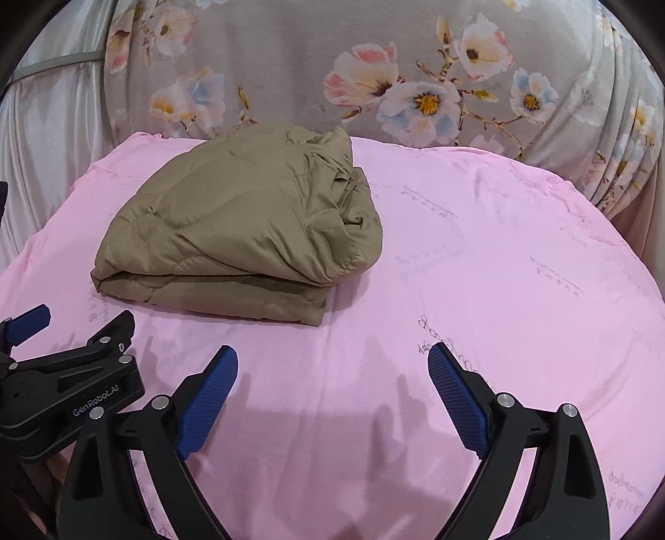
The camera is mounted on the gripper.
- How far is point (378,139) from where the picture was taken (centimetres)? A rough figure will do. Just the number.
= 60
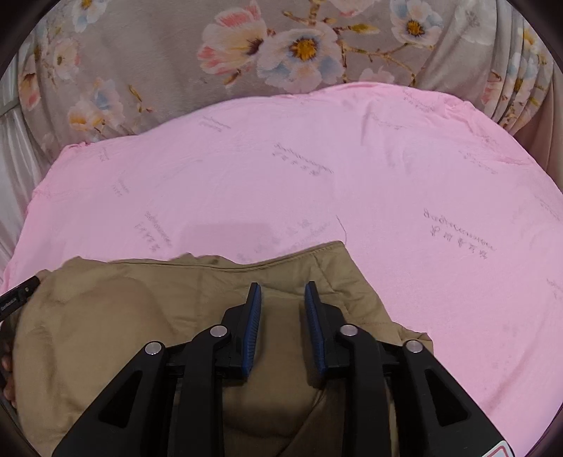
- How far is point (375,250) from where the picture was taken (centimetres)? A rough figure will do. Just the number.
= 18
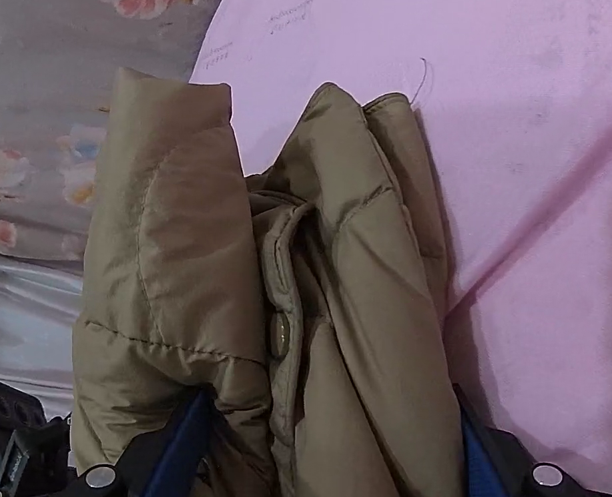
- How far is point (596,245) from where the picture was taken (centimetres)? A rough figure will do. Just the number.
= 9
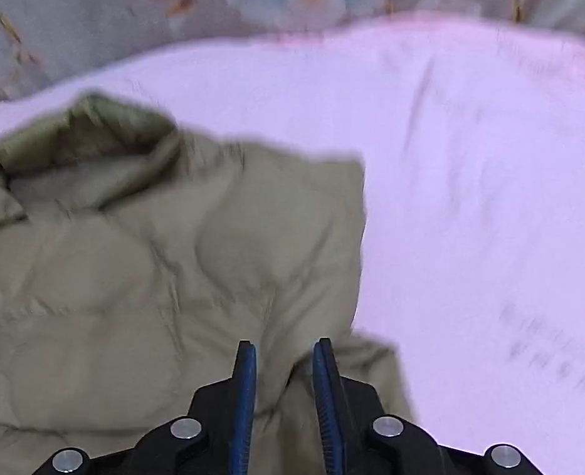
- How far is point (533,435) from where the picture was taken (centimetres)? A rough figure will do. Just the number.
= 14
